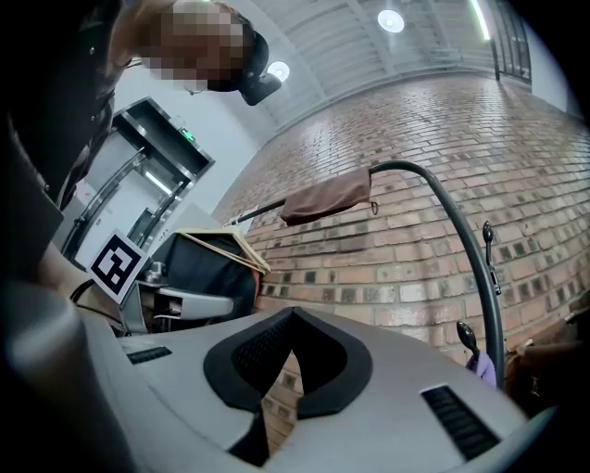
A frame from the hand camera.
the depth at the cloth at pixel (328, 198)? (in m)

Depth: 0.369 meters.

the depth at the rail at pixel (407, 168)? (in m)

Depth: 0.276 meters.

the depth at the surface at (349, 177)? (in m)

Depth: 0.358 meters.

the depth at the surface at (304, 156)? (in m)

Depth: 1.244 meters.

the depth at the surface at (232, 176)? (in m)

Depth: 2.653 meters.

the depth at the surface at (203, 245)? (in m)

Depth: 0.535 meters.

